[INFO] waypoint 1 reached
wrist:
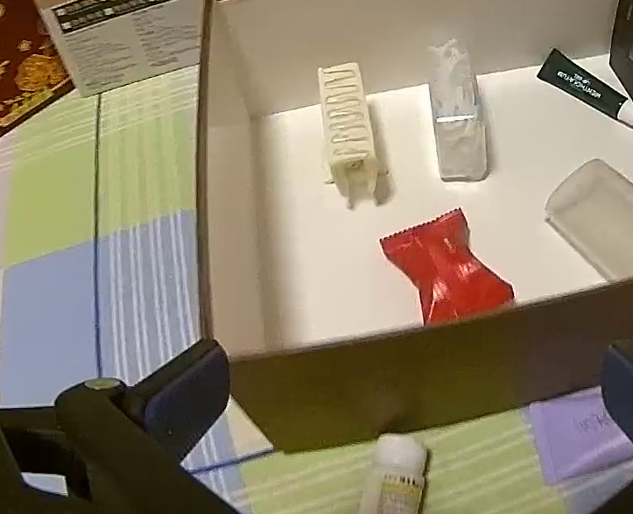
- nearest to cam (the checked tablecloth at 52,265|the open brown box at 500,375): The open brown box.
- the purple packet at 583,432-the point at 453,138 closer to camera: The purple packet at 583,432.
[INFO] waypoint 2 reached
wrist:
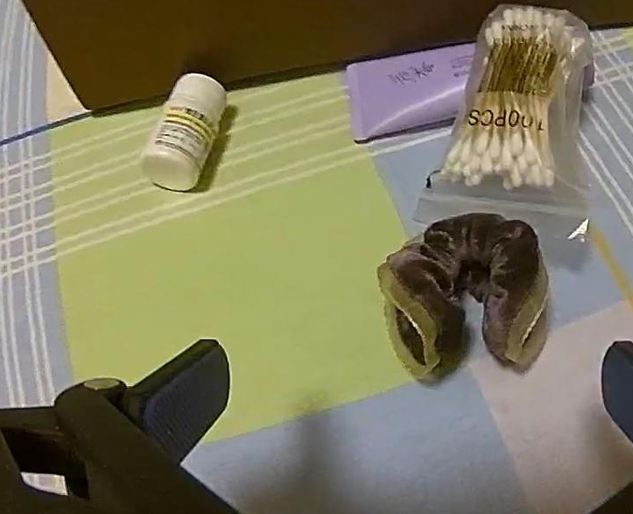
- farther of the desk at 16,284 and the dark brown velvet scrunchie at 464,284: The desk.
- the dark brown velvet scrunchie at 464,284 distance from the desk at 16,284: 19.3 cm.
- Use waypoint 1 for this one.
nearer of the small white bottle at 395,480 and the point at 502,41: The small white bottle at 395,480.
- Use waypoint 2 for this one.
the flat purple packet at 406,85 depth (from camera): 28.2 cm.
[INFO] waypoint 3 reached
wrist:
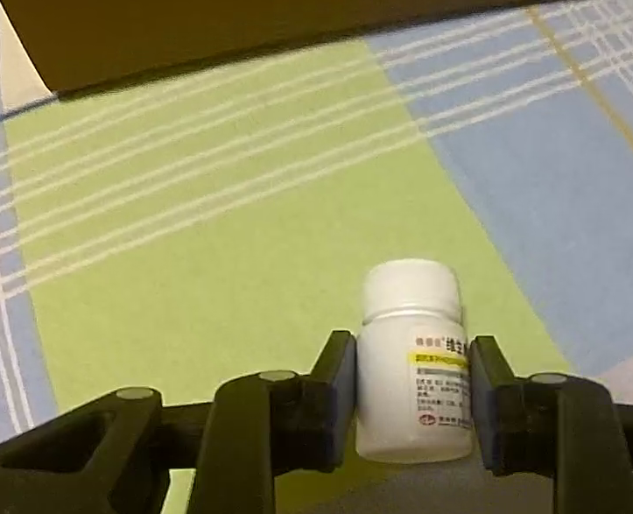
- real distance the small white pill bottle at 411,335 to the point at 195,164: 11.3 cm.
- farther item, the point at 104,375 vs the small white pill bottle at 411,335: The point at 104,375.
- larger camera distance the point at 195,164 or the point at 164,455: The point at 195,164.
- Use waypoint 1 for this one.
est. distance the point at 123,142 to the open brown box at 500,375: 32.9 cm.
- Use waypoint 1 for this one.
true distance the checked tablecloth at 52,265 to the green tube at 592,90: 38.8 cm.
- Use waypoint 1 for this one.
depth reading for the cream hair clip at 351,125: 38.2 cm.
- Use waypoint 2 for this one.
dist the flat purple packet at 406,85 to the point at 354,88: 2.6 cm.
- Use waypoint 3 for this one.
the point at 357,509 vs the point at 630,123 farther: The point at 630,123.
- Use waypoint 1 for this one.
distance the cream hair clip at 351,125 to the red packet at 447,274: 10.9 cm.
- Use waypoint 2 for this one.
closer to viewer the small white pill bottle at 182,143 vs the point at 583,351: The point at 583,351.
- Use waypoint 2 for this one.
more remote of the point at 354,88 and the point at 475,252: The point at 354,88.
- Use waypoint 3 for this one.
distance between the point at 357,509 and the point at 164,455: 9.1 cm.
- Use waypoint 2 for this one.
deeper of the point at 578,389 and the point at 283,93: The point at 283,93.
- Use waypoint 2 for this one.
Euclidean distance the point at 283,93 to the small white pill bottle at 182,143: 6.2 cm.
